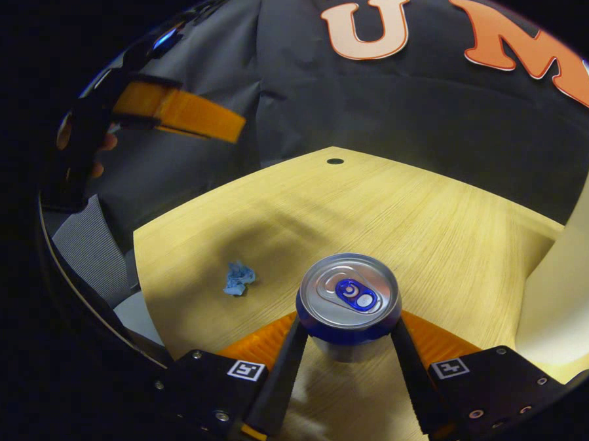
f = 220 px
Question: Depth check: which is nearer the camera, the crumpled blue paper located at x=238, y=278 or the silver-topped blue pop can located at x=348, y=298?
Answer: It looks like the silver-topped blue pop can is nearer.

